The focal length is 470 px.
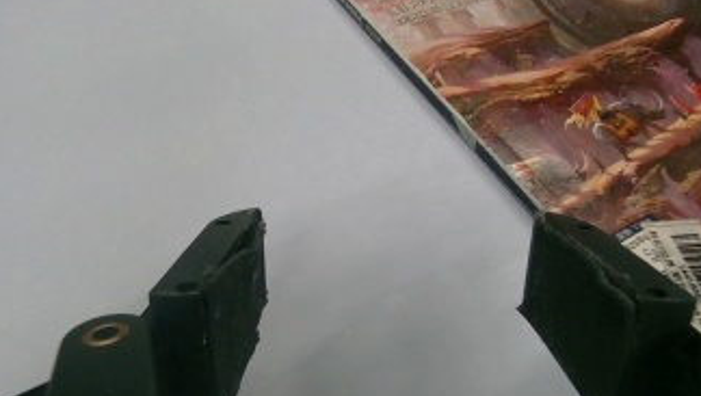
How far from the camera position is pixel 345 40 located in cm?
20.0

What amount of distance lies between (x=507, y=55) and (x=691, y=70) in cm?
7.3

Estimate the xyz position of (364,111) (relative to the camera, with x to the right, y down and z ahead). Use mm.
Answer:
(5, -32, 175)

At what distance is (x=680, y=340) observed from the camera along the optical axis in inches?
2.61

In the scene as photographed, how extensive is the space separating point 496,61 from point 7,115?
0.182 metres

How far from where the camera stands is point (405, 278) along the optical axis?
134 millimetres

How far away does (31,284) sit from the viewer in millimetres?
129

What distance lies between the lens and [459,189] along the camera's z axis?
154 mm

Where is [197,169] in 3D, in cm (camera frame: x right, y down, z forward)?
(-5.0, -0.9, 15.5)

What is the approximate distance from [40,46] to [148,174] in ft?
0.291

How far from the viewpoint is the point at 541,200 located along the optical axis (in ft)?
0.478

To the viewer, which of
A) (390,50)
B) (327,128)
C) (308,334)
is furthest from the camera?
(390,50)

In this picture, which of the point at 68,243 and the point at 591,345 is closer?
the point at 591,345

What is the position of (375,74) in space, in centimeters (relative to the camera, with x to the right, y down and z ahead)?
(1.0, -4.9, 18.8)

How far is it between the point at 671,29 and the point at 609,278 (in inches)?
7.12

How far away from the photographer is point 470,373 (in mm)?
118

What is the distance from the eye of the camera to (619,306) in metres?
0.069

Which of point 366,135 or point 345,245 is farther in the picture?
point 366,135

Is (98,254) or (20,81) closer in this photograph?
(98,254)

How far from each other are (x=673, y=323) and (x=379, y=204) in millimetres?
93

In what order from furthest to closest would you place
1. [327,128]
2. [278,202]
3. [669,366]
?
[327,128] > [278,202] > [669,366]

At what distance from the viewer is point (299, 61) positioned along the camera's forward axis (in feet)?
0.626
